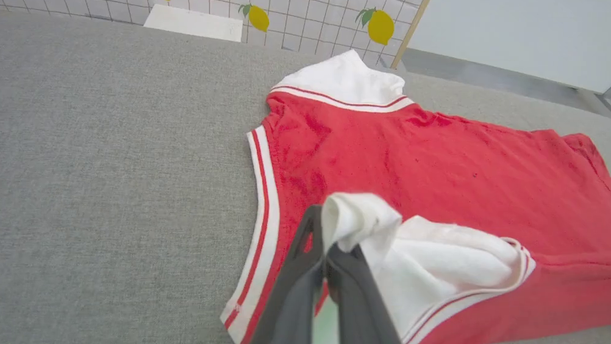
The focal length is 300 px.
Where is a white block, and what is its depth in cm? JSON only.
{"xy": [192, 23], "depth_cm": 73.1}
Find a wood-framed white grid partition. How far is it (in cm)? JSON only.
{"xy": [314, 7], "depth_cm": 77.7}
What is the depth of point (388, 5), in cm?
78.7
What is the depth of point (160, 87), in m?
0.269
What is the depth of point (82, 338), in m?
0.154
